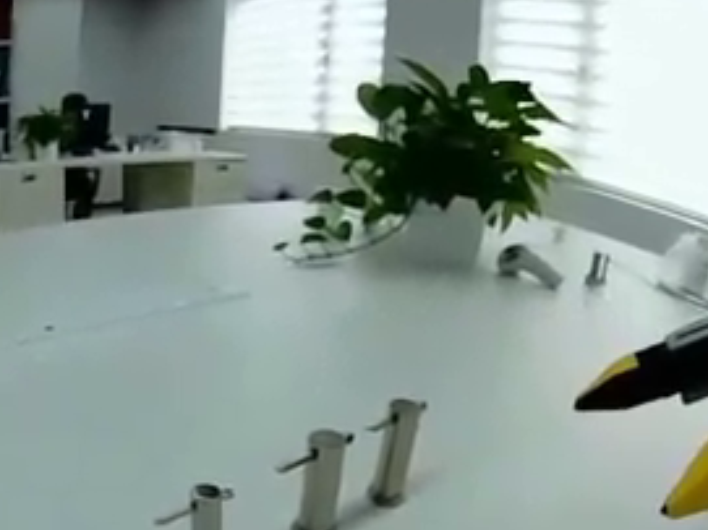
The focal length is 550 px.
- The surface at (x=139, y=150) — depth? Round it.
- roughly 3.61 m
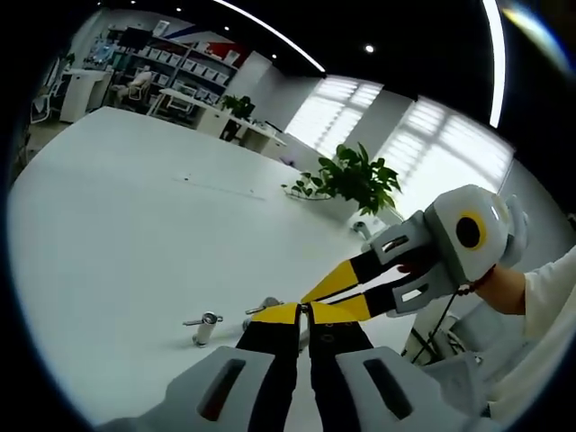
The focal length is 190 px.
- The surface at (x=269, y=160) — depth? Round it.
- roughly 1.14 m
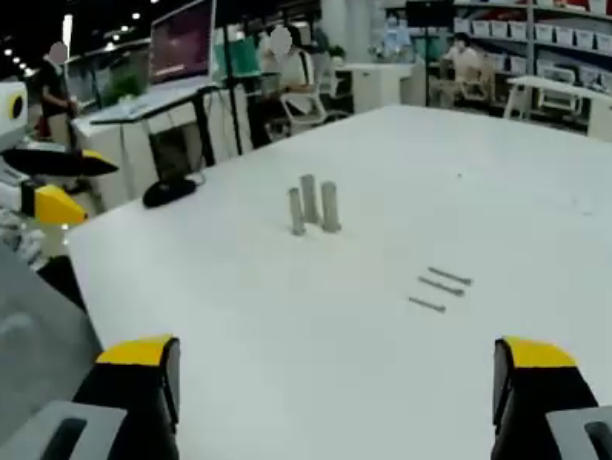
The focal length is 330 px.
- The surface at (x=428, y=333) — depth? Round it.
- roughly 0.26 m
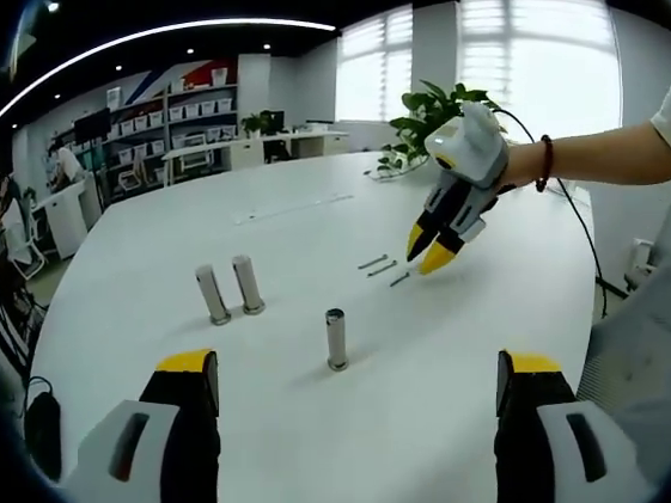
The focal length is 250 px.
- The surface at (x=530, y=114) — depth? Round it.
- roughly 1.50 m
